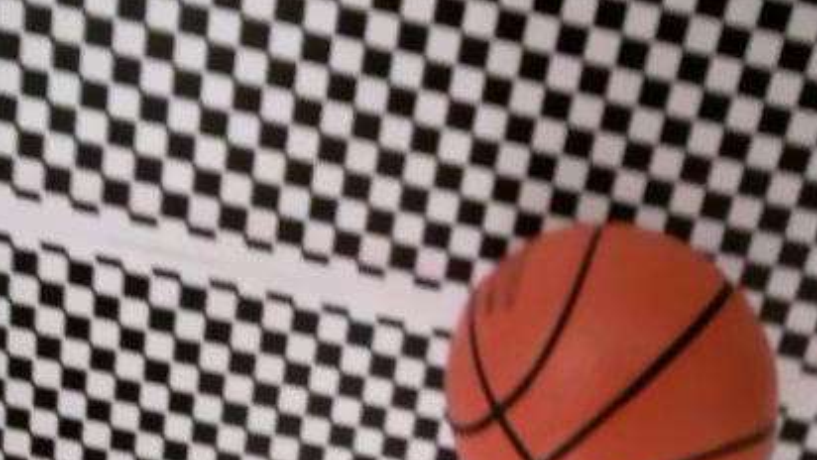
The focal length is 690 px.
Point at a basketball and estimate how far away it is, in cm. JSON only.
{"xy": [611, 383], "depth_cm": 11.1}
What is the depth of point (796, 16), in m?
0.151
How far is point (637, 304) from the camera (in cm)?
11.4
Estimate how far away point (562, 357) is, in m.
0.114
